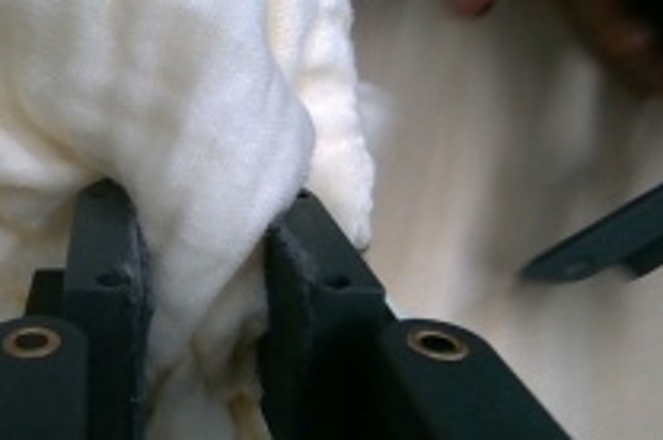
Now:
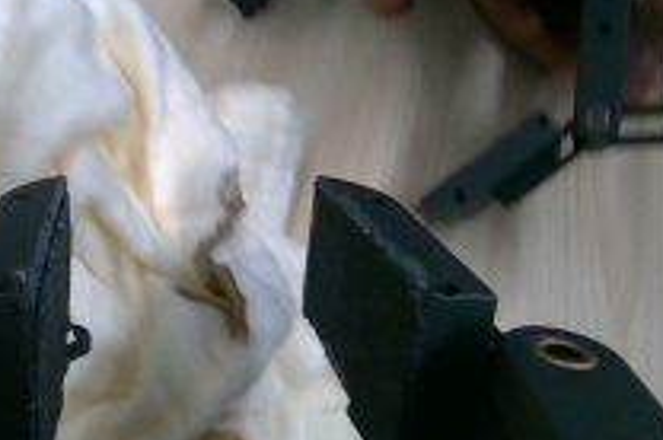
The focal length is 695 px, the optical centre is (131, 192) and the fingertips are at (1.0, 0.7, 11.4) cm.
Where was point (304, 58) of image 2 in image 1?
[373, 63]
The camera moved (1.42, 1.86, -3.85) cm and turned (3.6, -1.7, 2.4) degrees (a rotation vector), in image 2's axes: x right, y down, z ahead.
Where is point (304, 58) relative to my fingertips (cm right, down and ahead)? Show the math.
Match in image 1: (373, 63)
Lens distortion: small
Without the rotation = (373, 63) rotated by (-3.6, 1.7, -2.4) degrees = (389, 96)
Disparity in x = 389 − 304 = 85 px
Pixels from centre = 389 − 131 = 258 px
Depth = (focal length × move right − pixels from centre × move ahead) ÷ disparity = (695 × 1.42 − 258 × (-3.85)) ÷ 85 = (986.9 − (-993.3)) ÷ 85 = 1980.2 ÷ 85 = 23.3 cm
Right of the camera = (x − centre x) × depth ÷ focal length = (304 − 131) × 23.3 ÷ 695 = 5.8 cm
Down from the camera = (y − centre y) × depth ÷ focal length = (58 − 192) × 23.3 ÷ 695 = -4.5 cm
From the fingertips = (right, down, depth) − fingertips = (5.8, -4.5, 23.3) − (1.0, 0.7, 11.4) = (4.8, -5.2, 11.9) cm
Would the fingertips close on that exact spot? no
